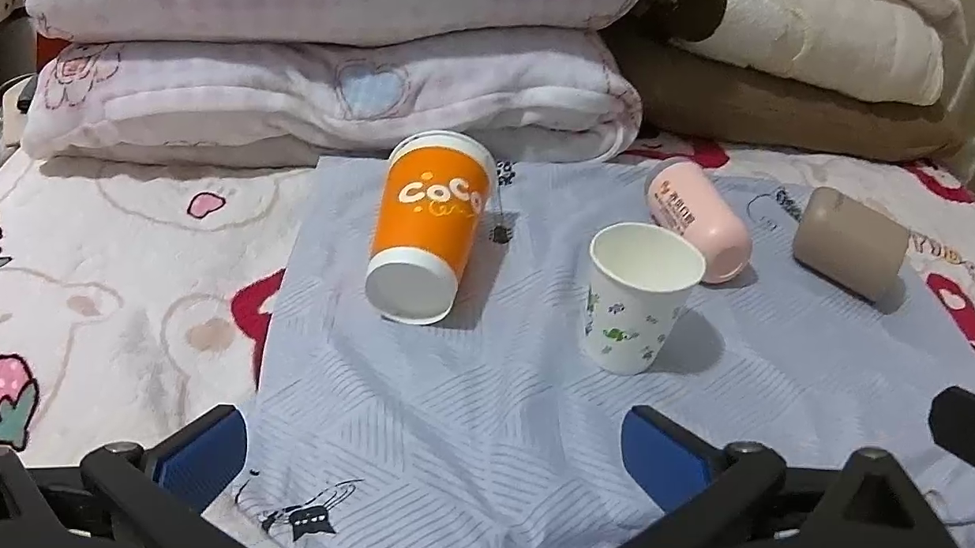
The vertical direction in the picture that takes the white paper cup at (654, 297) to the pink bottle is up.
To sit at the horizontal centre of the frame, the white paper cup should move left.
